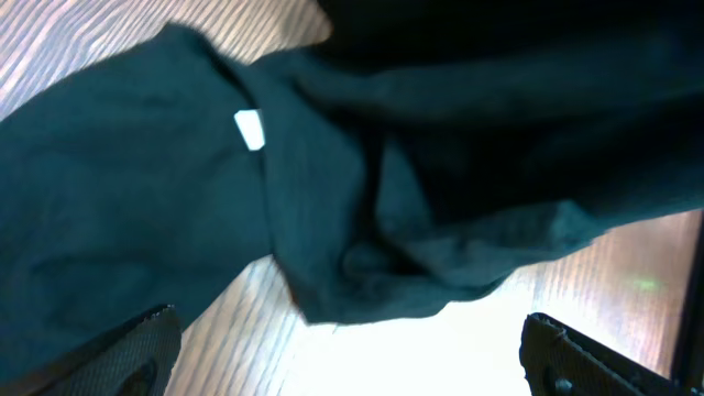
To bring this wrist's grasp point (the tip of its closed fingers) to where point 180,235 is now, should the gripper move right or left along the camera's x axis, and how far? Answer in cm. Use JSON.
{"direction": "left", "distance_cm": 9.2}

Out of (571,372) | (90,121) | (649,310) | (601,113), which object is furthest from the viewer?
(649,310)

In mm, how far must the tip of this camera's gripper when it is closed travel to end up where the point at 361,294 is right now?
121

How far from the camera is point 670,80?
0.300ft

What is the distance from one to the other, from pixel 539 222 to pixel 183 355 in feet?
0.670

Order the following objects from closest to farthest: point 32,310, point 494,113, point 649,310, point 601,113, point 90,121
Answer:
point 601,113 < point 494,113 < point 32,310 < point 90,121 < point 649,310

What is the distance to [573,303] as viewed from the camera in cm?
32.5

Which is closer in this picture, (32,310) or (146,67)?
(32,310)

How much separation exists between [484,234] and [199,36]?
7.55 inches

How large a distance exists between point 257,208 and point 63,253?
9.3 centimetres

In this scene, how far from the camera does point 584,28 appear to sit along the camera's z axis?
106 millimetres

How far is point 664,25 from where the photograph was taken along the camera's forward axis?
0.090m

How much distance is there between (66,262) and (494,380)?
0.300 m

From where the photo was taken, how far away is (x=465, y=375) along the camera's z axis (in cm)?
27.7

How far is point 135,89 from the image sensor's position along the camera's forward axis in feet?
0.634

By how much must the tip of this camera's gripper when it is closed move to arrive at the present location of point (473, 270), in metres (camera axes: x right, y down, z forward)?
(0.053, -0.003, 0.059)

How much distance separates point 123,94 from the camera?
0.627ft

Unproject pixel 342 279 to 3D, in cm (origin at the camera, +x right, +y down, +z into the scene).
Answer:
(-0.6, 4.9, 21.7)

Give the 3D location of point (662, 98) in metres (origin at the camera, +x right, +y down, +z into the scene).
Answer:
(0.084, -0.027, 0.096)

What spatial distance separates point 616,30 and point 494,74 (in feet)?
0.120

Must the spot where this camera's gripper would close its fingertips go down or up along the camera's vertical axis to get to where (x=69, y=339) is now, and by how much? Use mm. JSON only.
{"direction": "down", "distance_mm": 31}

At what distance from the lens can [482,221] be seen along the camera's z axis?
0.136 m

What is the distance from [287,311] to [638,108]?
0.207m

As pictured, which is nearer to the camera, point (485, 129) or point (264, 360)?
point (485, 129)

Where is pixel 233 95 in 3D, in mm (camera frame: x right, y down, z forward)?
(-71, -61, 210)

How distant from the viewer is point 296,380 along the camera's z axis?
23.1 centimetres

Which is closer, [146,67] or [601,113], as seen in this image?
[601,113]
